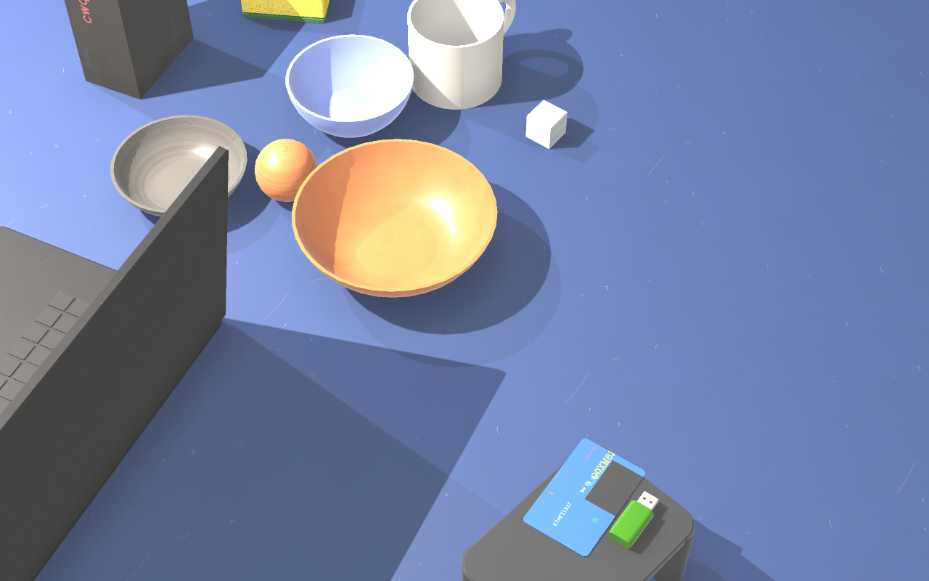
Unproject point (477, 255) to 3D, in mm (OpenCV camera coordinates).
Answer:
(11, -30, 1224)

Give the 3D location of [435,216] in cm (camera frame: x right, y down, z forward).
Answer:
(-2.7, -6.6, 131.0)

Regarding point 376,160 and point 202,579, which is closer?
point 202,579

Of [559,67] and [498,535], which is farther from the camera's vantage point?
[559,67]

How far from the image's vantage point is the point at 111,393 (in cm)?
106.0

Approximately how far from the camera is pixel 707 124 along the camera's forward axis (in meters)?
1.39

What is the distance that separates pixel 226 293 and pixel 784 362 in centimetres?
47.0

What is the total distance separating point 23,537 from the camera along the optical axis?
1.02 meters

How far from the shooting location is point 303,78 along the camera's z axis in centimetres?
139.2

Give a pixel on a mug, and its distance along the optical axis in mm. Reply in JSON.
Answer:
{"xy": [457, 65], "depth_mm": 1362}

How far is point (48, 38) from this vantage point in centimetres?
146.9

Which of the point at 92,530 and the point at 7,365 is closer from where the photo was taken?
the point at 92,530

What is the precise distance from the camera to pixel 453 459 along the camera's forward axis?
115.4cm

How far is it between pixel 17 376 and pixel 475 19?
55.9cm

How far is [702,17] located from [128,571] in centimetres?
80.8

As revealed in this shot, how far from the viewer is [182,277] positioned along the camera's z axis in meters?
1.09

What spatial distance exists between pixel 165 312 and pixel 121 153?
0.951 ft

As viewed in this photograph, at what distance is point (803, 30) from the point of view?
4.857ft
